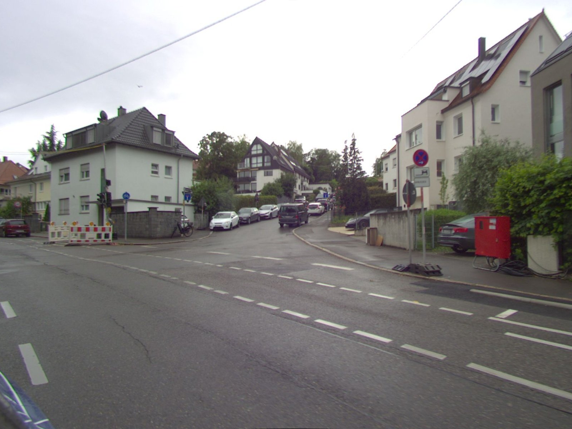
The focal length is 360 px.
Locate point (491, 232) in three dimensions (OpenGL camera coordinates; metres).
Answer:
(4.91, -0.41, -8.42)

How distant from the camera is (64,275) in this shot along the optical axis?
958cm

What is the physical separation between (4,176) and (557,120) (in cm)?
7964

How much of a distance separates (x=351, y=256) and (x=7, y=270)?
1079 centimetres

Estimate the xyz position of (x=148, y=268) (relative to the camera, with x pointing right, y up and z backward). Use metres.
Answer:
(-4.01, -1.54, -10.54)

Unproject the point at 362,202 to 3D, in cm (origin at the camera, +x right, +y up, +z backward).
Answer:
(735, 109, -3410)

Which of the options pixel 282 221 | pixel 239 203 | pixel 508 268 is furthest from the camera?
pixel 239 203

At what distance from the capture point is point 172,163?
114 ft

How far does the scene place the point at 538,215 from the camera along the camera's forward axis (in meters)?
7.65

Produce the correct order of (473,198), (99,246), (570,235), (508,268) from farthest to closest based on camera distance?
(99,246), (473,198), (508,268), (570,235)

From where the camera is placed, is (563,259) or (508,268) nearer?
(563,259)

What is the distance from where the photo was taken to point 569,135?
49.7 feet

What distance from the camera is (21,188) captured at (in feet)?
186

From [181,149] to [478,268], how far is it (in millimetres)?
32178

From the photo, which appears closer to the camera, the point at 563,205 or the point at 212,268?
the point at 563,205

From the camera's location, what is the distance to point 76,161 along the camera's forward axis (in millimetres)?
34593

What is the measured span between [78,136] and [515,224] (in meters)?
37.0

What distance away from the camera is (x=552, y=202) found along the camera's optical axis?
7.57 metres

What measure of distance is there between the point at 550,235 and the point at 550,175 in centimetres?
131

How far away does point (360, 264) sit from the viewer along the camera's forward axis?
34.2 feet

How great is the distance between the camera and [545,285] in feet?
25.0

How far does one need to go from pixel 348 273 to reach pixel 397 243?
6380 mm

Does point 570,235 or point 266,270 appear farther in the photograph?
point 266,270
